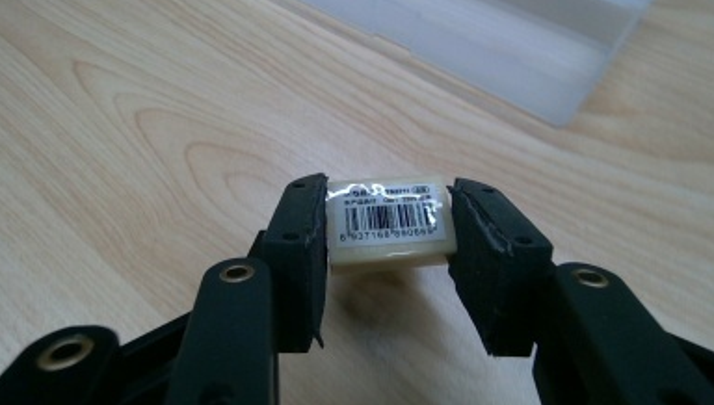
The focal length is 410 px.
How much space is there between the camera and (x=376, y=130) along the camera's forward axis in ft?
0.517

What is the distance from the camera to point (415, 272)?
126 mm

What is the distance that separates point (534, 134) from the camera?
15.9 cm

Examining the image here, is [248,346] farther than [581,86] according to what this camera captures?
No

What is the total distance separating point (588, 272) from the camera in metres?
0.070

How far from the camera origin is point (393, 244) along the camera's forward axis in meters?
0.094

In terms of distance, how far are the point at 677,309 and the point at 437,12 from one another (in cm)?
16.2

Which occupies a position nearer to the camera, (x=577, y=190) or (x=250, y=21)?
(x=577, y=190)

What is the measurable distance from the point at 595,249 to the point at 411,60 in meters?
0.108

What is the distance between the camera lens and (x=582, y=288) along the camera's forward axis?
66 millimetres

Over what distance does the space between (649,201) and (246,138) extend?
149mm

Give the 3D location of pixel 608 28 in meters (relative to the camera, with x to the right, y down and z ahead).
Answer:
(0.126, -0.087, 0.199)

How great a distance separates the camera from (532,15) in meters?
0.203

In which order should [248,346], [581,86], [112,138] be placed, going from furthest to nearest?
[581,86]
[112,138]
[248,346]

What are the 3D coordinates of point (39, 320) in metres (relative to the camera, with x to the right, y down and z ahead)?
(-0.090, 0.034, 0.115)

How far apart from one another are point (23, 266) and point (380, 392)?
0.114m

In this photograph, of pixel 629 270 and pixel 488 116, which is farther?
pixel 488 116

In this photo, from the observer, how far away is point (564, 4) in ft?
0.689

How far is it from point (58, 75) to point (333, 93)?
4.64 inches

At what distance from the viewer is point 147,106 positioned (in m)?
0.161

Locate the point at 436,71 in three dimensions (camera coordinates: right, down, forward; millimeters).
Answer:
(35, -58, 178)

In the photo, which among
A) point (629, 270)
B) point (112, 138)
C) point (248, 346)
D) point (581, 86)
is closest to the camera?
point (248, 346)

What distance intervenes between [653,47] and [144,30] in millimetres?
244
